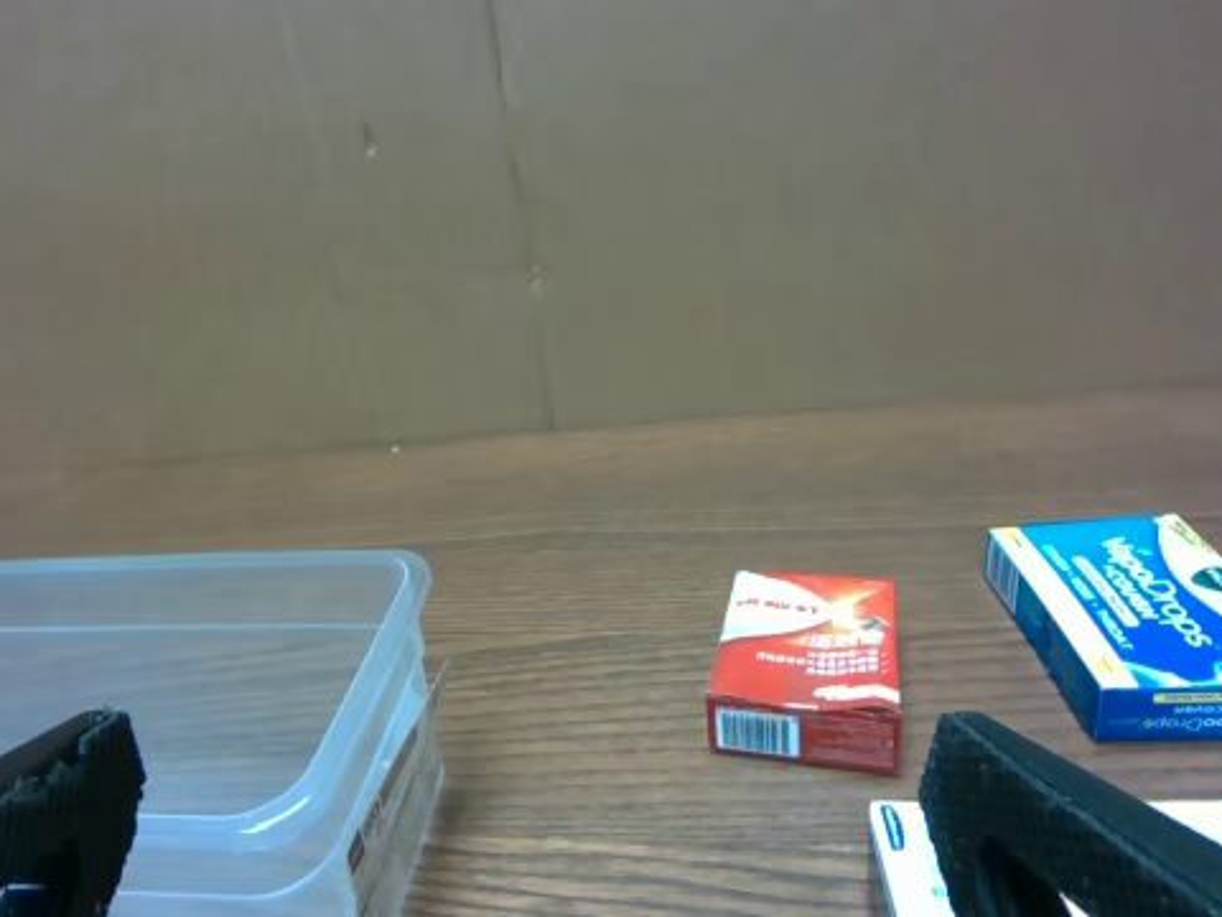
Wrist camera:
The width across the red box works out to 2.6 in.
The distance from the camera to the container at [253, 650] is 14.0 in.
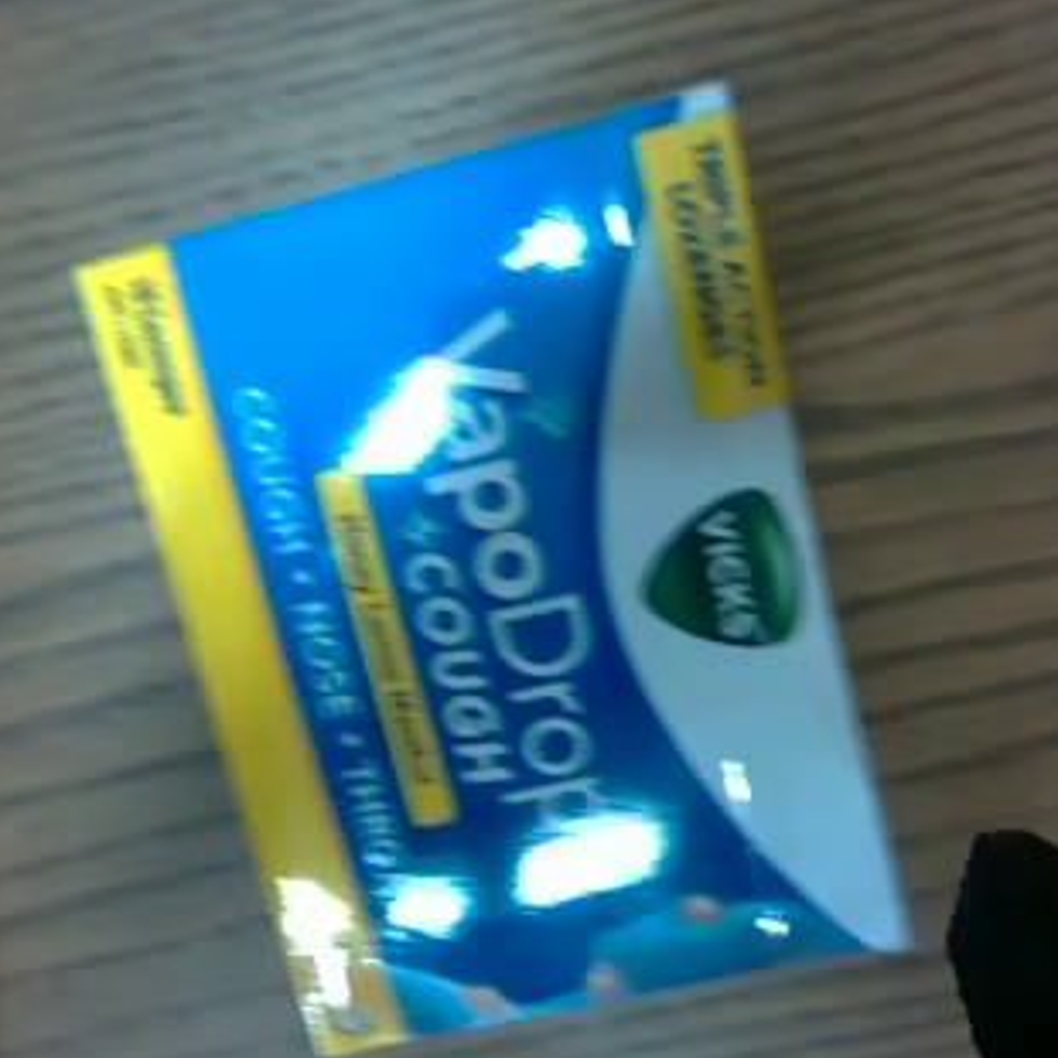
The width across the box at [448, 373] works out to 3.1 in.
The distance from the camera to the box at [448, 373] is 5.2 in.
